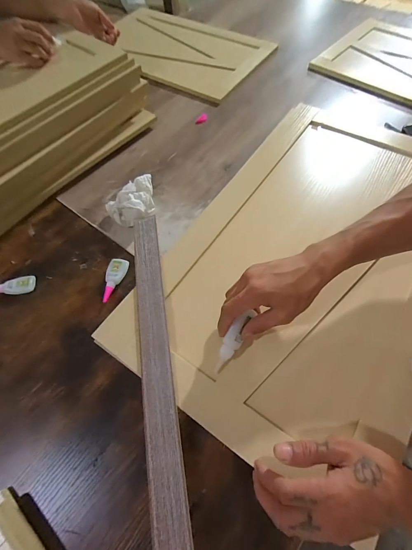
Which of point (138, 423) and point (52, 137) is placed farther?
point (52, 137)

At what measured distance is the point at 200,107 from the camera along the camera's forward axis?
2.746 feet

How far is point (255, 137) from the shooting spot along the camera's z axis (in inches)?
30.66

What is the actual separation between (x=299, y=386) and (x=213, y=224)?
0.879ft

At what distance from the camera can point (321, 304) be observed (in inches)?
14.89

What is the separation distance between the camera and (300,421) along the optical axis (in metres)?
0.32

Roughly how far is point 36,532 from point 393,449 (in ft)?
1.55

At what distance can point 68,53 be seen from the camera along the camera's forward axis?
2.084 feet

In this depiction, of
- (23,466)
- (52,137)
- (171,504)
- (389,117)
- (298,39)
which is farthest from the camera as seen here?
(298,39)

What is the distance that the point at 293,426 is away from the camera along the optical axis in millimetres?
319

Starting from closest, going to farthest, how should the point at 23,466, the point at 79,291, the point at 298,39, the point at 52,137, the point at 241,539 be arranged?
1. the point at 241,539
2. the point at 23,466
3. the point at 79,291
4. the point at 52,137
5. the point at 298,39

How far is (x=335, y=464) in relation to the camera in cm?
26.0

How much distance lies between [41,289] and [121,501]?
15.97 inches

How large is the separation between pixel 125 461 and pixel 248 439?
21.9cm

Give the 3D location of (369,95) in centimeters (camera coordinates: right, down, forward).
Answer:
(48.7, -53.6, 82.0)

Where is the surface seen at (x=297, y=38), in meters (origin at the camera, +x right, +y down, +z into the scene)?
(0.379, -0.980, 1.143)

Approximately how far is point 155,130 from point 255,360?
2.367 ft

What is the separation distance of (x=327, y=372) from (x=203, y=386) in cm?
15.7

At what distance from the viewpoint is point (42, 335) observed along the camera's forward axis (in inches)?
20.21

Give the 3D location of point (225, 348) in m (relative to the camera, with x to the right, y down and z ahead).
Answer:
(0.025, 0.092, 0.344)

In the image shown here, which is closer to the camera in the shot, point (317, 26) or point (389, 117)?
point (389, 117)

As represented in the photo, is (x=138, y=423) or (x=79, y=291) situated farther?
(x=79, y=291)

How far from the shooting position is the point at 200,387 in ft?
1.12
